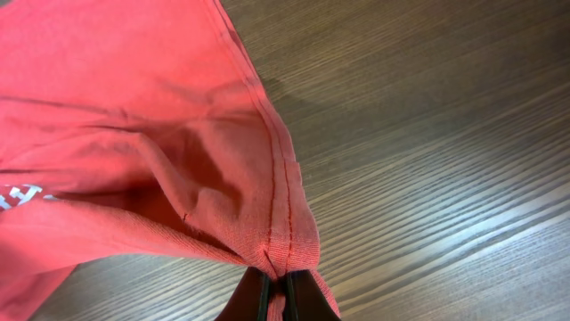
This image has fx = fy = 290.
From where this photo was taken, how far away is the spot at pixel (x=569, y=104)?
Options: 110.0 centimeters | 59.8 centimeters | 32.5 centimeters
32.5 centimeters
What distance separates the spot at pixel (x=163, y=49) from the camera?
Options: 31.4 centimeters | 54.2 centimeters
31.4 centimeters
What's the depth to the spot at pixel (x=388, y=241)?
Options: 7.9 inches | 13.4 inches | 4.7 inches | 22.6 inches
13.4 inches
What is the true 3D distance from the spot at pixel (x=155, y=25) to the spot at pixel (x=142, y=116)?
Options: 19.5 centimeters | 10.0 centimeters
10.0 centimeters
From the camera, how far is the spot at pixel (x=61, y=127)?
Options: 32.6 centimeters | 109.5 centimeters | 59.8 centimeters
32.6 centimeters
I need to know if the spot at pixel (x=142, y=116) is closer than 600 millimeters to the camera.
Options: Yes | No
Yes
